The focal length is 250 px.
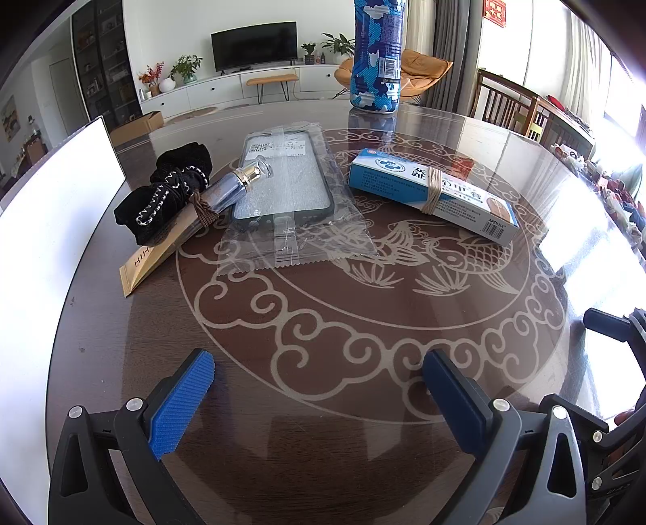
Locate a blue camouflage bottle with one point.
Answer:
(377, 52)

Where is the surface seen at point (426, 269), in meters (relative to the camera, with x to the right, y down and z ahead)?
(0.069, -0.007, 0.145)

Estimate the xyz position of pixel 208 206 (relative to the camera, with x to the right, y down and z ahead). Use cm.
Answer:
(-7.1, -4.7, 14.6)

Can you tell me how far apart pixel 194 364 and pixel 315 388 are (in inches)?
2.15

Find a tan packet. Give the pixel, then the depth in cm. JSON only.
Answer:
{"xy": [157, 254], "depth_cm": 14.2}

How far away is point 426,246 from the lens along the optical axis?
15.7cm

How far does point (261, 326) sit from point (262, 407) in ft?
0.135

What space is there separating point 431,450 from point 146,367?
0.151 m

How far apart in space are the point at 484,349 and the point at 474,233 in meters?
0.099

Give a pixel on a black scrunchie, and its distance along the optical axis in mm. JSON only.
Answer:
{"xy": [169, 185], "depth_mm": 151}

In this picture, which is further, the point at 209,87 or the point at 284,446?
the point at 209,87

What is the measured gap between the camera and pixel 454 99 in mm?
1712

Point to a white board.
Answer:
(52,226)

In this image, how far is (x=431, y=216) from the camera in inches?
6.95

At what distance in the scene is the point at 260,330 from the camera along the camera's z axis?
123 mm

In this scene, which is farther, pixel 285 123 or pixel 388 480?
pixel 285 123

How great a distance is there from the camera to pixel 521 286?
0.448 feet

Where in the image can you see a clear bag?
(284, 190)

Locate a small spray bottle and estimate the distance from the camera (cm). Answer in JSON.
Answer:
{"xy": [238, 181], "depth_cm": 15.4}

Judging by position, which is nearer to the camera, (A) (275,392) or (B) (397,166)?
(A) (275,392)

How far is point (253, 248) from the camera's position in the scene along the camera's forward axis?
155 millimetres

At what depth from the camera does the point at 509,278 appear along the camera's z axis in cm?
14.1

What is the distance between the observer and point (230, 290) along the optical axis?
0.137 m
